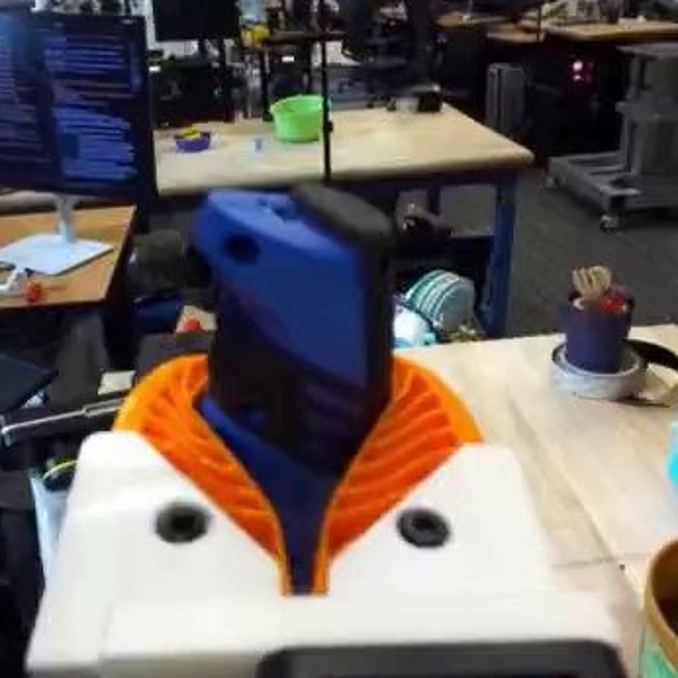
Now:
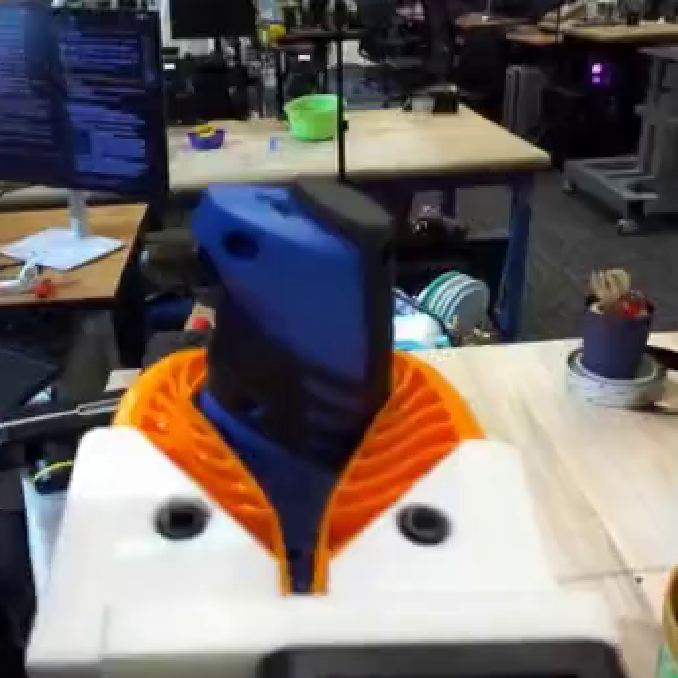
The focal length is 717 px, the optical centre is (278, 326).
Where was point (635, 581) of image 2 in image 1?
[619, 567]
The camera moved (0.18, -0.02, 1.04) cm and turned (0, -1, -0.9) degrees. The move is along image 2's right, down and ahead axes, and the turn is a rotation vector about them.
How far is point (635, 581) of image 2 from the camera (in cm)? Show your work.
Same point in image 1: (619, 567)
Lens distortion: small
Corrected for the turn = (619, 567) rotated by (0, 1, 0.9) degrees = (631, 575)
Shift in y = 575 − 581 = -6 px, too small to triangulate
Depth by eye ≈ 51.1 cm
